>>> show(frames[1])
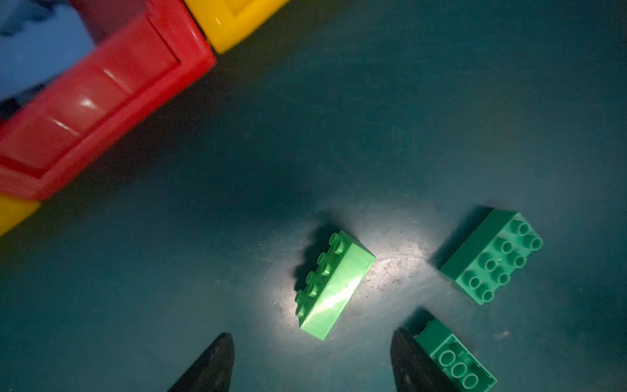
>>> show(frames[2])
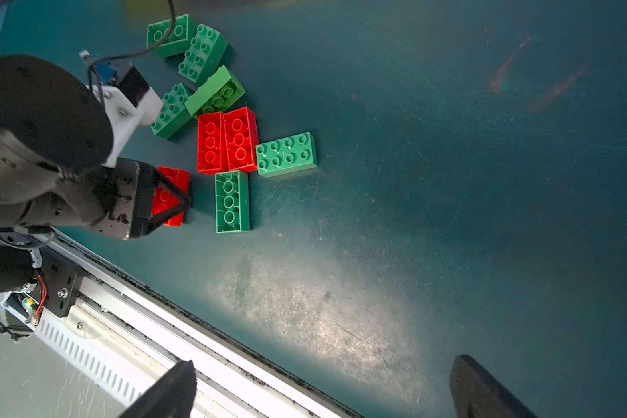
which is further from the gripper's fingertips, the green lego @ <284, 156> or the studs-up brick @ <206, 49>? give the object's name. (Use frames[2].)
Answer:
The studs-up brick.
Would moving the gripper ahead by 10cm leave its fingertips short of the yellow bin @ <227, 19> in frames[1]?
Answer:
Nope.
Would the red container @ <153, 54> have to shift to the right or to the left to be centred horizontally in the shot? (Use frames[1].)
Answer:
Right.
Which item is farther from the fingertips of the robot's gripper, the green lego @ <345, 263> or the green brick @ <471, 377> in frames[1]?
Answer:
The green brick.
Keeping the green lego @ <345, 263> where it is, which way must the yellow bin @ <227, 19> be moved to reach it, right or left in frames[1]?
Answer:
Right.
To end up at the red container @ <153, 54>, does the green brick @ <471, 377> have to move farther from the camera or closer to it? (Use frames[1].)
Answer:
Closer.
